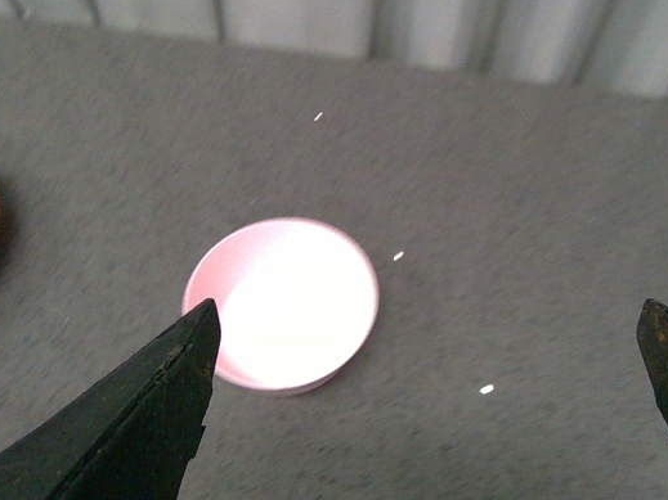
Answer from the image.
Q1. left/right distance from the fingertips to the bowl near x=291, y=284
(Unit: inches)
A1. I'd say 2.9 in to the left.

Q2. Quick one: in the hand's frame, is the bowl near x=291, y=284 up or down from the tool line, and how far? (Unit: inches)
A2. It's 7.2 in down.

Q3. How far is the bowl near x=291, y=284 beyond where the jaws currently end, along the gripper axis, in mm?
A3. About 228 mm.

